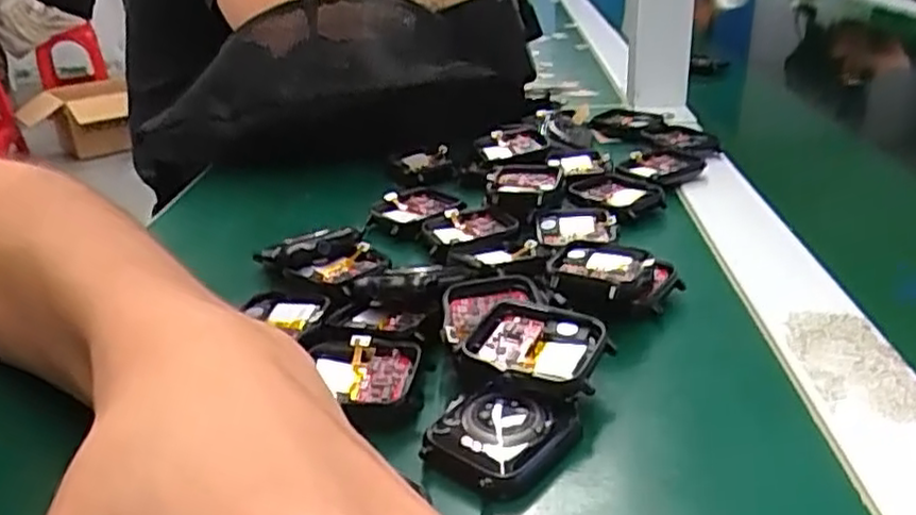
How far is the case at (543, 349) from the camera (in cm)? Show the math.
Edge pixels: (467, 339), (614, 351)
Real size ≈ 4.9 cm
Size in the image = √((614 − 467)² + (351 − 339)²) = 147 px
Focal length ≈ 750 px
Distance from the camera = focal length × real size ÷ size in the image = 750 × 4.9 ÷ 147 = 25.0 cm
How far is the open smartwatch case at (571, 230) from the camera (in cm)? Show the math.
Edge pixels: (534, 231), (617, 222)
Real size ≈ 4.0 cm
Size in the image = √((617 − 534)² + (231 − 222)²) = 83 px
Distance from the camera = focal length × real size ÷ size in the image = 750 × 4.0 ÷ 83 = 36.1 cm
